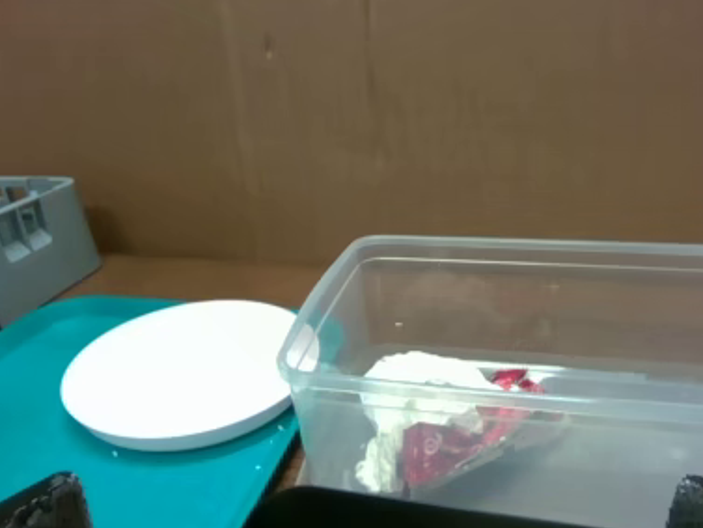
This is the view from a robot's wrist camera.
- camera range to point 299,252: 682 millimetres
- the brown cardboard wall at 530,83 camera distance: 540 millimetres
